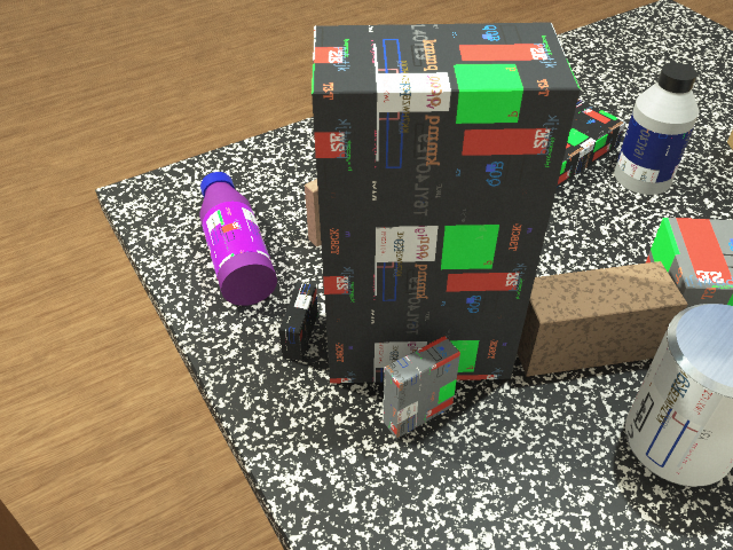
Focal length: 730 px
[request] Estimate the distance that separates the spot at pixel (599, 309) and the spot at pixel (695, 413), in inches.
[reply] 4.1
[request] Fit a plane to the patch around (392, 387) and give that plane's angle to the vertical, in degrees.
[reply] 1
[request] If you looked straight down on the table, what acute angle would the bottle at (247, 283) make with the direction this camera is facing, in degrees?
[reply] 19
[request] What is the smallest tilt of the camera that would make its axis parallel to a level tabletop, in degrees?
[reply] 46
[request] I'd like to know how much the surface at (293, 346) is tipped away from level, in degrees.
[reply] 90
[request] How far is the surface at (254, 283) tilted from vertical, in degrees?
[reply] 0
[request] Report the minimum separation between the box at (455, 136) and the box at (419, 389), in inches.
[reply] 0.3
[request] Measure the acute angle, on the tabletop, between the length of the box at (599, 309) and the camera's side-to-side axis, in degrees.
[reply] 10
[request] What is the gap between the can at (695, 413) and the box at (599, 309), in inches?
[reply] 1.4
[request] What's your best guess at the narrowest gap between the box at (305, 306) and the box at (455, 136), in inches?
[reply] 0.4
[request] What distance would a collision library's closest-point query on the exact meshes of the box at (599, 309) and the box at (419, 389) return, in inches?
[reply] 2.5
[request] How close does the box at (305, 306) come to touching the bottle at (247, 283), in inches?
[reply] 0.9
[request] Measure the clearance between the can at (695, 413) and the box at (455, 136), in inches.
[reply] 3.4
